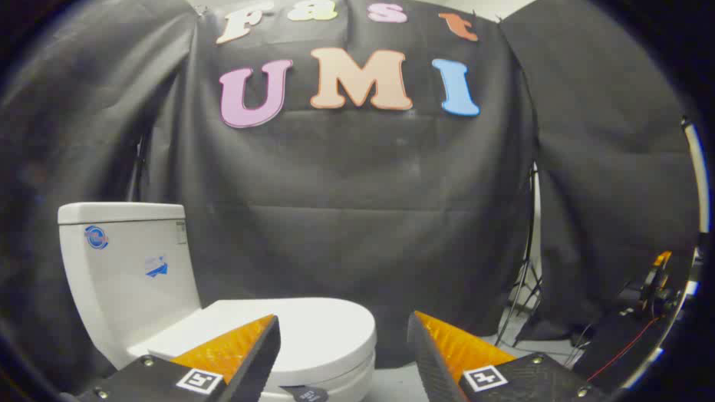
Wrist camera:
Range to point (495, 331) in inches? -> 32.5 inches
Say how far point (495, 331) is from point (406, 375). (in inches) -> 18.2 inches
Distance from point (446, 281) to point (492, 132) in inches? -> 25.5 inches
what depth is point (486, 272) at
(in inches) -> 32.1 inches
